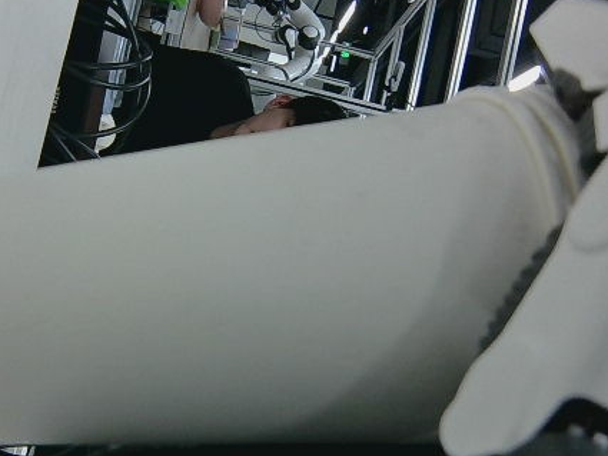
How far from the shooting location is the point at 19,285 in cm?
12.0

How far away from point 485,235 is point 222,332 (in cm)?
4.7

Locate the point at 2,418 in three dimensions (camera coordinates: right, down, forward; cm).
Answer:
(-6.0, 3.8, 12.7)

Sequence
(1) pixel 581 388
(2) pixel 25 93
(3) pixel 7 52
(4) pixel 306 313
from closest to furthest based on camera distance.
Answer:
(1) pixel 581 388, (4) pixel 306 313, (3) pixel 7 52, (2) pixel 25 93

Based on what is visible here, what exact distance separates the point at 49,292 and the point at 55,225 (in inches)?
0.51

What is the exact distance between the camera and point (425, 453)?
0.390 feet

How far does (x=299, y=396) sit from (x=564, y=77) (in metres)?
0.067

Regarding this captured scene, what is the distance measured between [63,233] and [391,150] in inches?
2.44

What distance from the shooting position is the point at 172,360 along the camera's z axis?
11.6 cm

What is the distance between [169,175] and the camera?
0.410ft

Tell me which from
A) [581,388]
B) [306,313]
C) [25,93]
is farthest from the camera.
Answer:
[25,93]

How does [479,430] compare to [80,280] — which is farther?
[80,280]

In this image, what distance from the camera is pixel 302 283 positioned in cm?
11.3

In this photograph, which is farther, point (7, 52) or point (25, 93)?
point (25, 93)

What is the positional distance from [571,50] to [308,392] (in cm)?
6.9

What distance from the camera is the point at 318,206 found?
0.382ft

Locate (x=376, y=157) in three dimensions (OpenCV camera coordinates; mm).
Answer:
(13, -12, 120)

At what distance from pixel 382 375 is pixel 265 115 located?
125.6cm

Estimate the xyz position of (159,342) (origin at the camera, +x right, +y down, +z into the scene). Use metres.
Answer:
(-0.026, 0.020, 0.116)

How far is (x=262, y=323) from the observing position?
4.48 inches

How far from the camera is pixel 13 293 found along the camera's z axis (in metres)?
0.120

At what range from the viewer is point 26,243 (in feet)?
0.400
